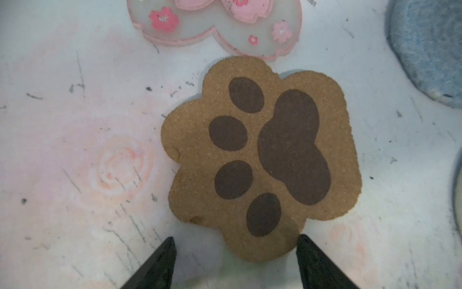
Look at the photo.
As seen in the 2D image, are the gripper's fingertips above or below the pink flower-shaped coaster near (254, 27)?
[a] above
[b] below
[b]
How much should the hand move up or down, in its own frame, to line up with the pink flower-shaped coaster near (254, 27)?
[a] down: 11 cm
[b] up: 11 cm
[b]
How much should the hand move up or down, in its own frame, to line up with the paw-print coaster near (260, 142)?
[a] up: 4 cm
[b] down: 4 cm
[a]
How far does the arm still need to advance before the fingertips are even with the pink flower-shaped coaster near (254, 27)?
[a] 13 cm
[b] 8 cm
[b]
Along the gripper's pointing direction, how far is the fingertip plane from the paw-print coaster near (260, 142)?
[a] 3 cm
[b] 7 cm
[a]
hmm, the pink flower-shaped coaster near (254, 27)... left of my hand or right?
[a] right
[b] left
[a]
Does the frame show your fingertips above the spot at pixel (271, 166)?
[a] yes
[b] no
[b]
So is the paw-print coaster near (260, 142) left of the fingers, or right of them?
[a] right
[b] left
[a]
